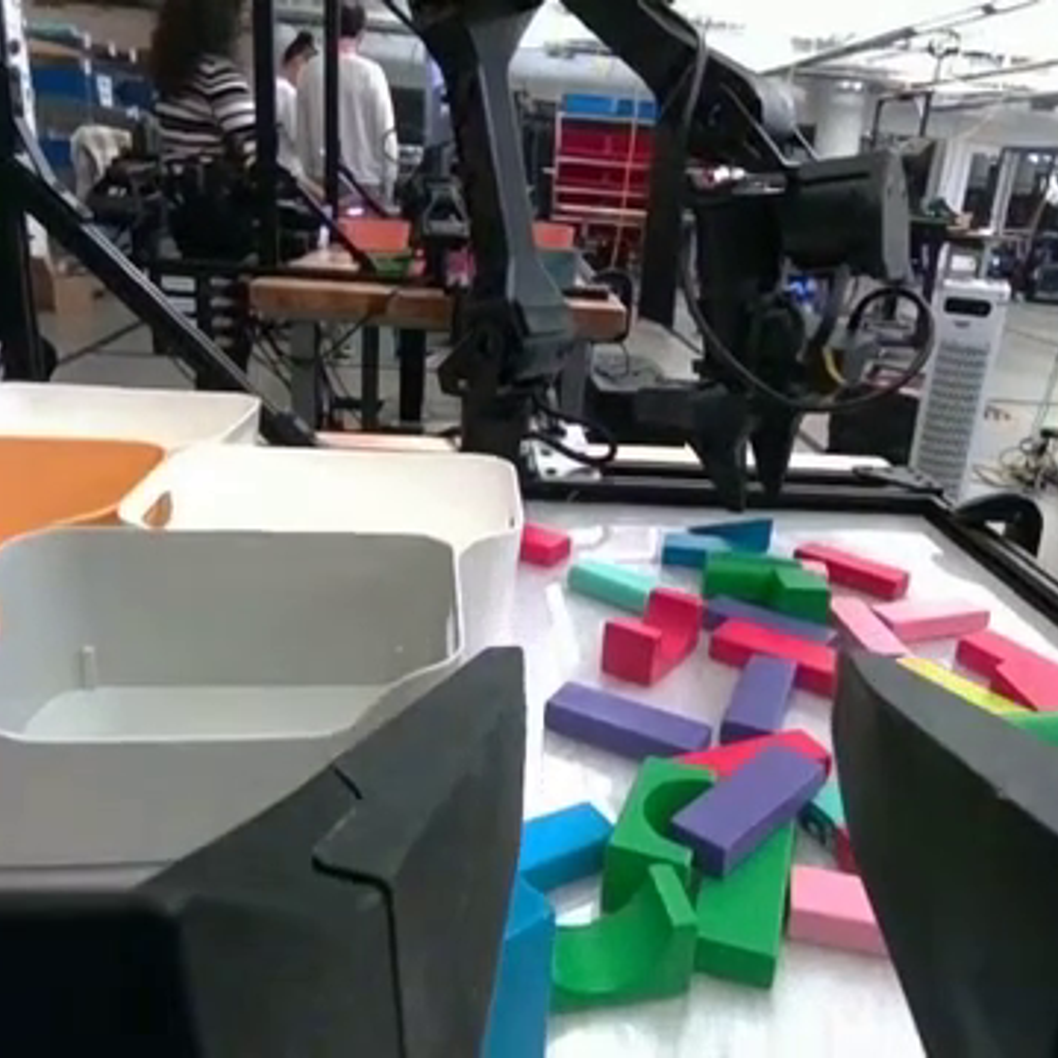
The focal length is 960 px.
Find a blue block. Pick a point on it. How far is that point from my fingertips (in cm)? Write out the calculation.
Where the fingertips would meet: pixel (678, 693), depth ~ 10.9 cm
Blue block: pixel (568, 836), depth ~ 36.0 cm
Forward = object depth - fingertip depth = 36.0 - 10.9 = 25.1 cm
Right of the fingertips ~ -1.7 cm
Down from the fingertips ~ 9.6 cm
Straight-line distance = sqrt(forward**2 + right**2 + down**2) = sqrt(25.1**2 + (-1.7)**2 + 9.6**2) = 26.9 cm
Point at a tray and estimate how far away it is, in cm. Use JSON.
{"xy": [201, 656], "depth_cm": 45.4}
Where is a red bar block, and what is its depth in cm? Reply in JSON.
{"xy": [862, 574], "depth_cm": 64.1}
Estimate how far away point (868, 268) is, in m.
0.572
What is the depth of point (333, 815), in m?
0.067
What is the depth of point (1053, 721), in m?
0.438
